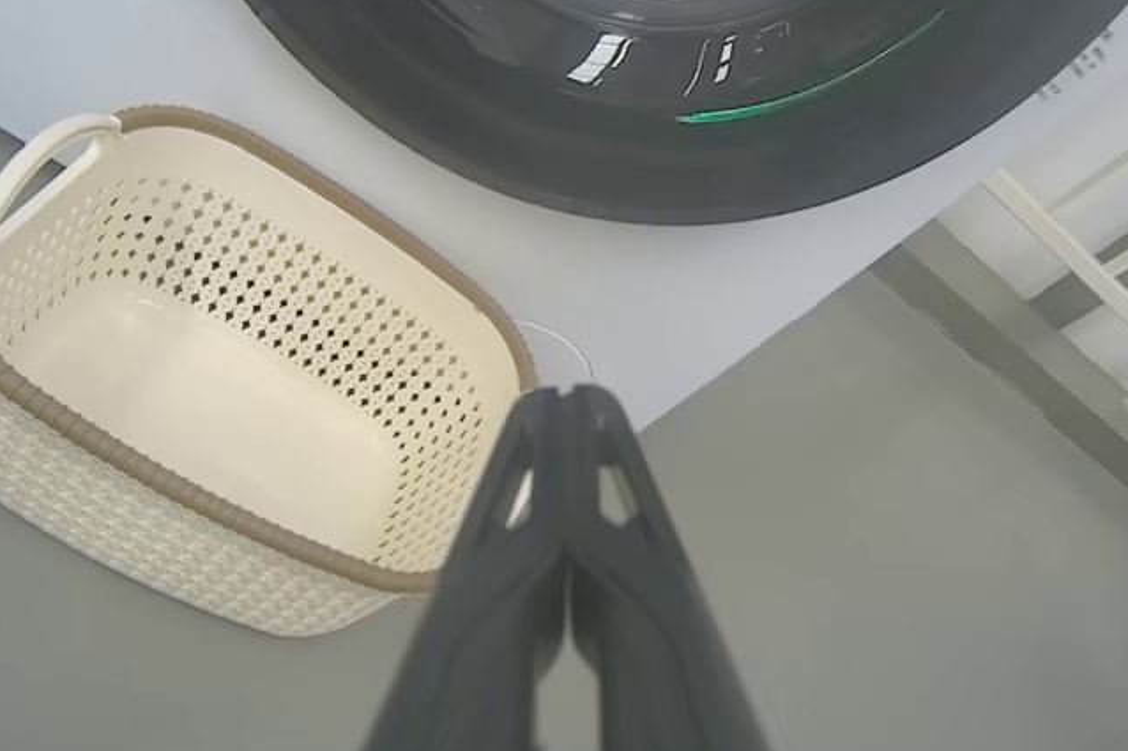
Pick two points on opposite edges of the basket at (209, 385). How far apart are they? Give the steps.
Physical size ~ 23.5 cm
Edges: (116, 567), (319, 173)
Size in pixels = sqrt((319 - 116)**2 + (567 - 173)**2) = 443 px
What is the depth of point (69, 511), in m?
0.395
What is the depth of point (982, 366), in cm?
150.8
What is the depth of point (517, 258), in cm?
54.3
